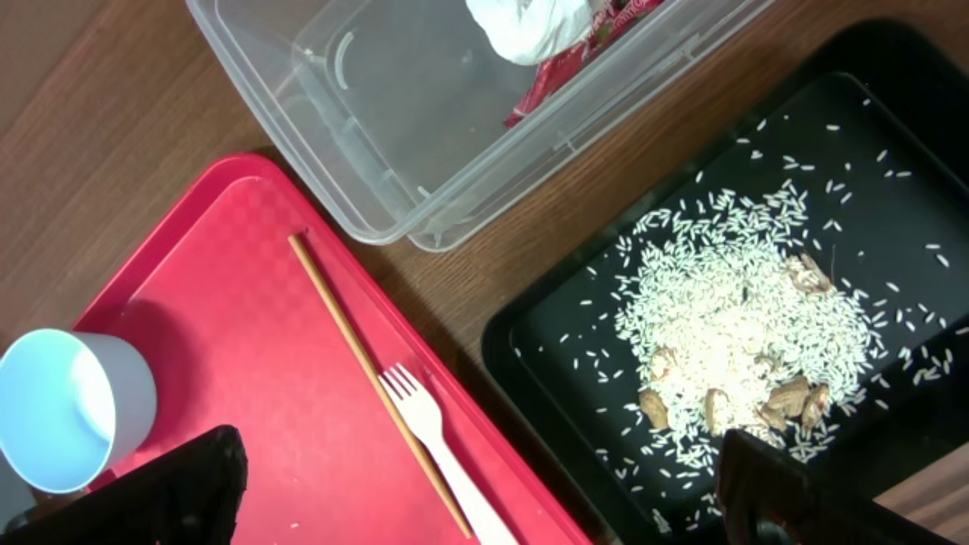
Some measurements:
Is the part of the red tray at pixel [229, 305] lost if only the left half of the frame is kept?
No.

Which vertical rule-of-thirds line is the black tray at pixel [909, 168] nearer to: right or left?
Right.

